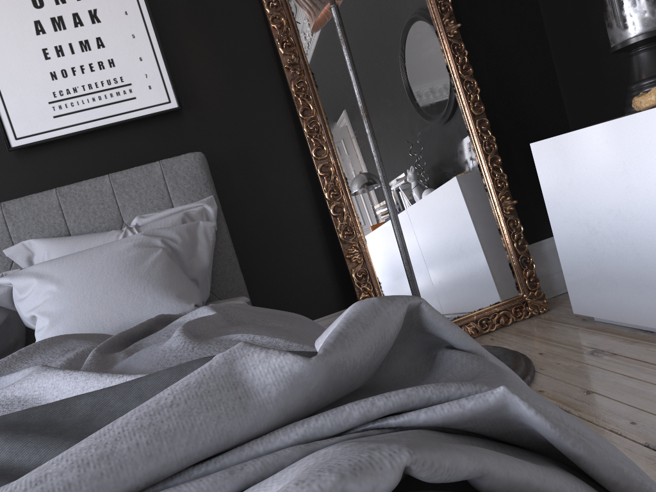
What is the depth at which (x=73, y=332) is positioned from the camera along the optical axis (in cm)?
191

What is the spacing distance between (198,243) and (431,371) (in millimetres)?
1731

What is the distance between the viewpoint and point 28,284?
2057 mm

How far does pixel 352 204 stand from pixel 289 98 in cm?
63

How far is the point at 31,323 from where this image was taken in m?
2.07

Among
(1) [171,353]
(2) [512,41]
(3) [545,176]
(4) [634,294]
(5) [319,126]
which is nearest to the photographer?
(1) [171,353]

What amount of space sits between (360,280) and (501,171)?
3.19 feet

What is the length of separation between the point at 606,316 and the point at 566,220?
458 mm

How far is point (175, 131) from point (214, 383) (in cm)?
241

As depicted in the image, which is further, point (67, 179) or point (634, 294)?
point (67, 179)

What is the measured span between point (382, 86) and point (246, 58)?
2.29 ft

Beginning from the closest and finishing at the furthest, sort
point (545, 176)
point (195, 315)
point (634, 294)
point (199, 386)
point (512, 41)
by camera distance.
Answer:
point (199, 386), point (195, 315), point (634, 294), point (545, 176), point (512, 41)

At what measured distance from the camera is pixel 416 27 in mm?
2981

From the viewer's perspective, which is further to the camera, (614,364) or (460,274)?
(460,274)

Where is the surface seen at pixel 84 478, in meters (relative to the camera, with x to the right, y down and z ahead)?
(-0.21, 0.19, 0.48)

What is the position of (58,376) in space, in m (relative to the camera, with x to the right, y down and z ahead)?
(-0.52, 0.23, 1.09)

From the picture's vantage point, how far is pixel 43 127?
257cm

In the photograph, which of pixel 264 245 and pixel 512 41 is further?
pixel 512 41

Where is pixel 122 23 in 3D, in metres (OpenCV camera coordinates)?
(-0.96, -1.09, 2.65)

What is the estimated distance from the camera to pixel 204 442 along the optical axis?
53 centimetres

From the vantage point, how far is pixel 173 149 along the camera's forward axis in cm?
276

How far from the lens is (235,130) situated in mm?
2835

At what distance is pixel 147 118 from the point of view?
273 cm
